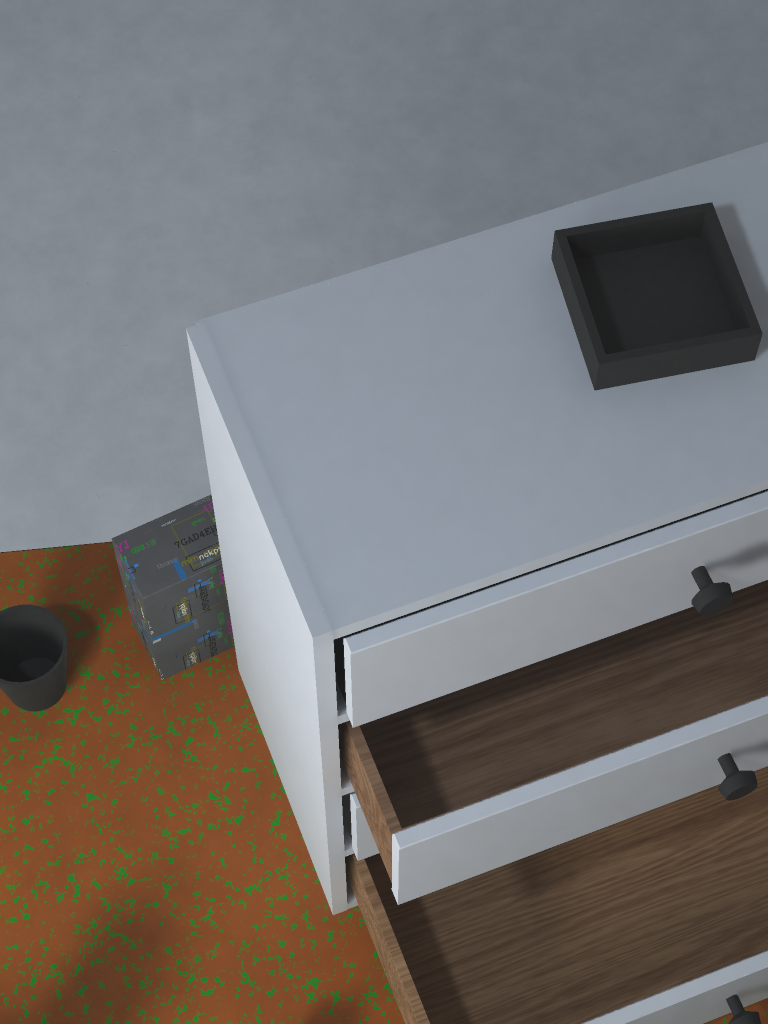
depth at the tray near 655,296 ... 4.3 feet
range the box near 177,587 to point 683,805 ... 1.5 feet
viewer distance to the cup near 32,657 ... 5.8 feet
